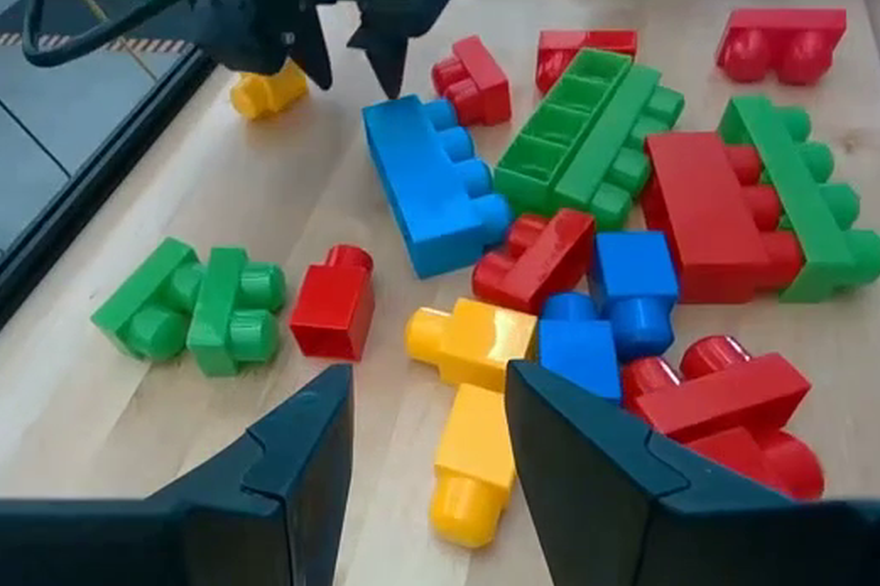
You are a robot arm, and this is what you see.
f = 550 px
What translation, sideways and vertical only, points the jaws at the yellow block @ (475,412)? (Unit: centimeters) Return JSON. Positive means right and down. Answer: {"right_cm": 3.0, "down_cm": 6.4}
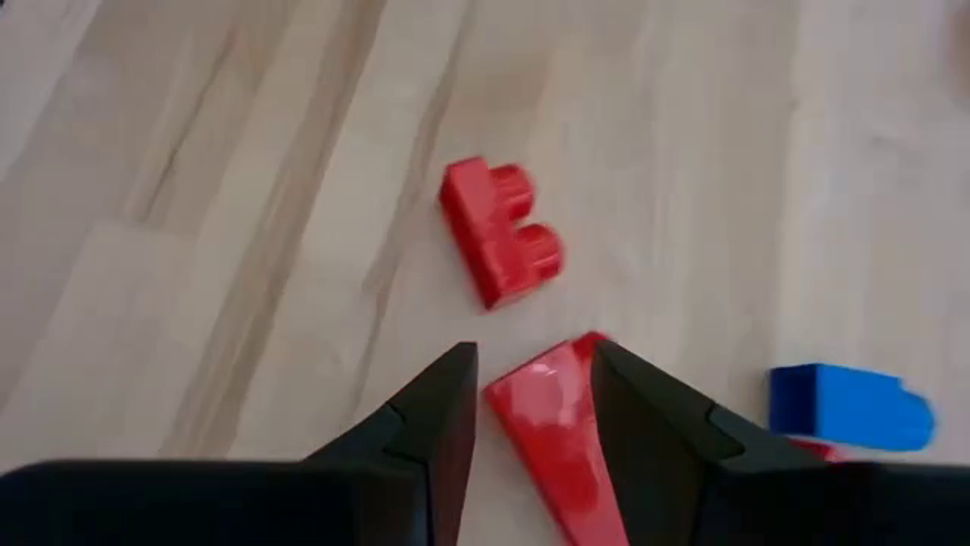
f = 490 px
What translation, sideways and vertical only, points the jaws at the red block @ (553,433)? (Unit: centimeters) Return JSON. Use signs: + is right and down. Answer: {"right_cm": 1.4, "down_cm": 6.9}
